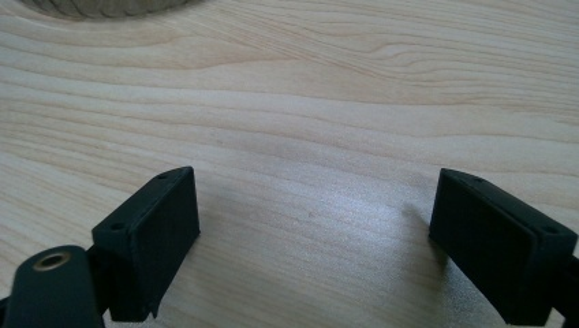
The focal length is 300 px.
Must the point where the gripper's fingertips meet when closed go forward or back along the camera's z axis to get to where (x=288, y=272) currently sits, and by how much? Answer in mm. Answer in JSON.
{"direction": "back", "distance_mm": 19}

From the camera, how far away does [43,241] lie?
0.098 meters

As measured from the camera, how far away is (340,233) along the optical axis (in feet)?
0.328

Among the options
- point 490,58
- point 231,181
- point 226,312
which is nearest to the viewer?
point 226,312

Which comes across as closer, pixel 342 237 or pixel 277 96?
pixel 342 237

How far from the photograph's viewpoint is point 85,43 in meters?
0.146

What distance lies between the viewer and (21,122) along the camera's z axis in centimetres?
12.2

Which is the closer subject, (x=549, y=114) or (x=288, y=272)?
(x=288, y=272)

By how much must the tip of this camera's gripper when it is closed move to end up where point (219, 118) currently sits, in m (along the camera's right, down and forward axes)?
(-0.038, -0.025, 0.011)

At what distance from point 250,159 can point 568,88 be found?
145 millimetres

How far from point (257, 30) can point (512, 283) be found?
14.3cm

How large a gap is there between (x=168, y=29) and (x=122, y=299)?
0.136 metres

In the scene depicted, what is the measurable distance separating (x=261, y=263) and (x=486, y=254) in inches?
2.43

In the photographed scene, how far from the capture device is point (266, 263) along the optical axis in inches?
3.74

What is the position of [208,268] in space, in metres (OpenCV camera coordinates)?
(-0.026, 0.033, 0.094)

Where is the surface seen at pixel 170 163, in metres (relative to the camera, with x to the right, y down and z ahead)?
(-0.045, 0.000, 0.113)

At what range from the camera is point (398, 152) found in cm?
11.5

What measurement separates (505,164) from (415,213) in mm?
44

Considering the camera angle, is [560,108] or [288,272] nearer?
[288,272]

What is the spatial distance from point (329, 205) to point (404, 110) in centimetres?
5.5

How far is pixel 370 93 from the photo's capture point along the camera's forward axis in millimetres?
130

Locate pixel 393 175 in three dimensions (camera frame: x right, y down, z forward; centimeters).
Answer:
(3.9, 0.4, 11.1)

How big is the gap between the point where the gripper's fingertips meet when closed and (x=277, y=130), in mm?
25

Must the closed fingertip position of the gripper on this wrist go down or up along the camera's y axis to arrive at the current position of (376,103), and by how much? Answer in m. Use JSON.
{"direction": "up", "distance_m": 0.033}

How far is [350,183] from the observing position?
0.109 m

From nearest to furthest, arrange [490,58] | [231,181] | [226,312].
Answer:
[226,312]
[231,181]
[490,58]

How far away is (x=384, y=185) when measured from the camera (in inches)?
4.28
